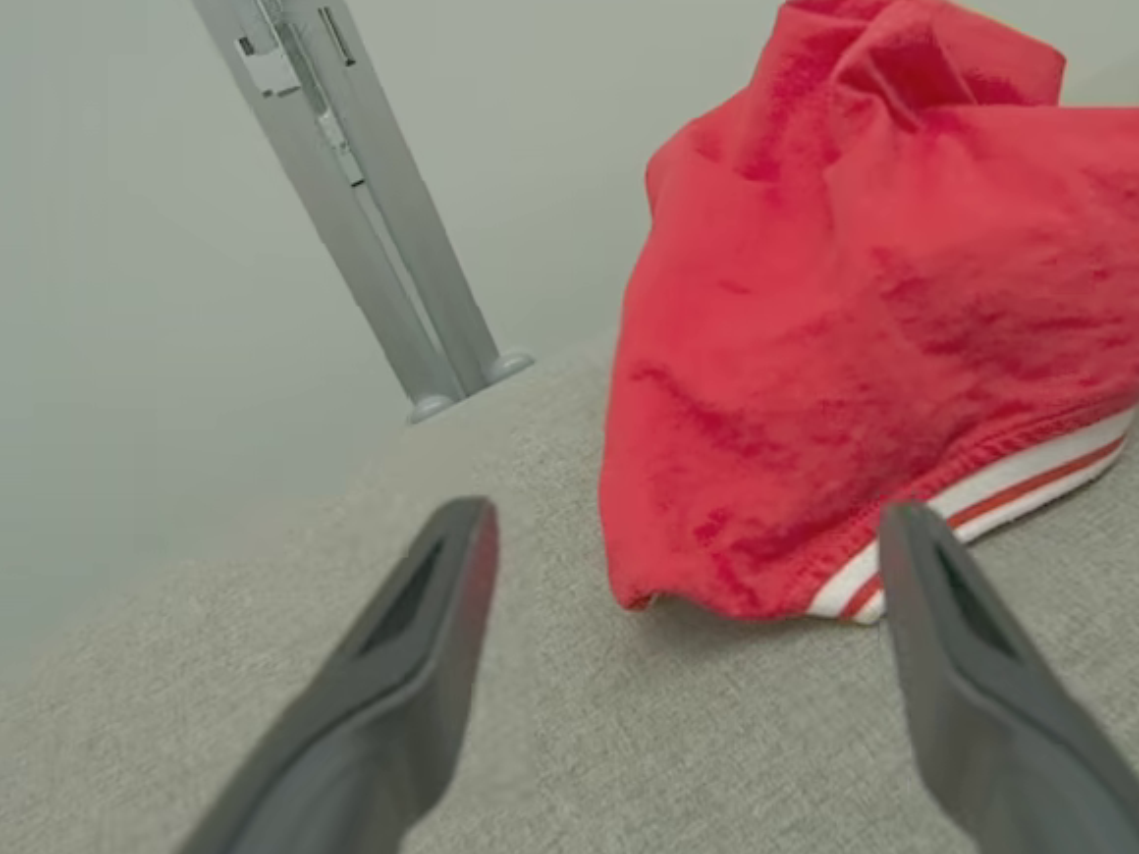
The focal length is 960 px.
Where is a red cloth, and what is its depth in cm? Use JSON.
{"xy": [943, 252], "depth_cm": 23.2}
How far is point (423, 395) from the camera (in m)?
0.725
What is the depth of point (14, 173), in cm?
55.3
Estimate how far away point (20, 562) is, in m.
0.638
